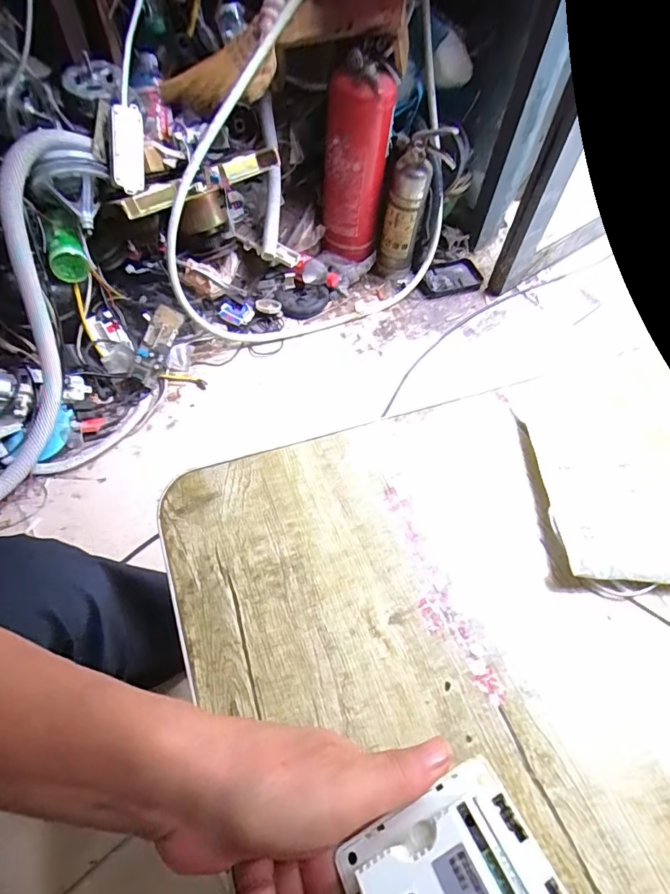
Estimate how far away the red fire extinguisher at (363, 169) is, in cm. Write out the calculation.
Edges: (365, 55), (335, 254)
Real size ~ 46.9 cm
Apparent size = sqrt((365 - 335)**2 + (254 - 55)**2) = 201 px
Focal length ~ 470 px
Distance from the camera = focal length * real size / apparent size = 470 * 46.9 / 201 = 109.7 cm
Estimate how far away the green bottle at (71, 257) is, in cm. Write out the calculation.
Edges: (58, 229), (77, 284)
Real size ~ 11.1 cm
Apparent size = sqrt((77 - 58)**2 + (284 - 229)**2) = 58 px
Distance from the camera = focal length * real size / apparent size = 470 * 11.1 / 58 = 89.9 cm
